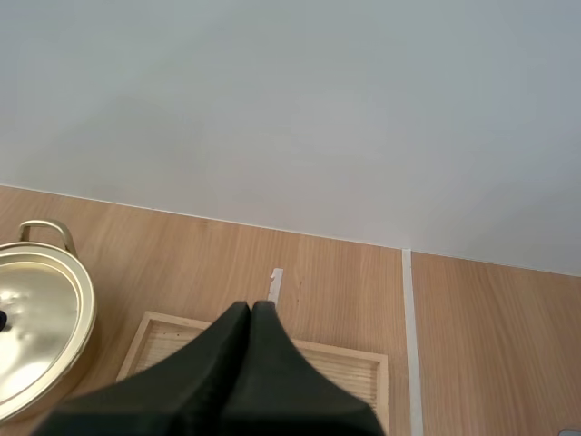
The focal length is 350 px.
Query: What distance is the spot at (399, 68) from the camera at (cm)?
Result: 27.6 centimetres
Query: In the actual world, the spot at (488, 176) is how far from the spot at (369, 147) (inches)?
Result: 4.9 inches
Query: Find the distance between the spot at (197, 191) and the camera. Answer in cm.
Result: 43.9 centimetres
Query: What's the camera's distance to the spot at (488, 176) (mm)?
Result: 351 millimetres
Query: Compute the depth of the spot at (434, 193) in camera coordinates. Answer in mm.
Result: 380 millimetres
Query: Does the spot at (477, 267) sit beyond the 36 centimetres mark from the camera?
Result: yes
